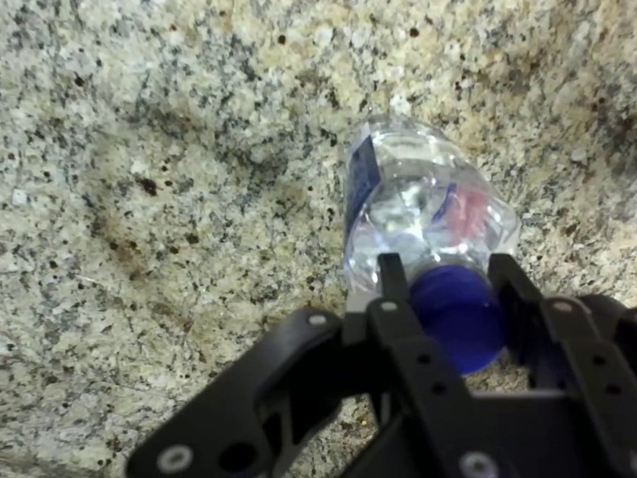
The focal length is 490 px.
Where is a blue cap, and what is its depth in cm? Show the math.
Pixel: (456, 309)
Opposite edges: (436, 268), (487, 365)
Size in the image = sqrt((487 - 436)^2 + (365 - 268)^2) = 110 px
Physical size ≈ 3.3 cm
Depth = focal length * physical size / size in the image = 490 * 3.3 / 110 = 14.7 cm
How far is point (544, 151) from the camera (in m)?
0.312
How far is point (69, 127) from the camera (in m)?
0.281
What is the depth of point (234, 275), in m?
0.329
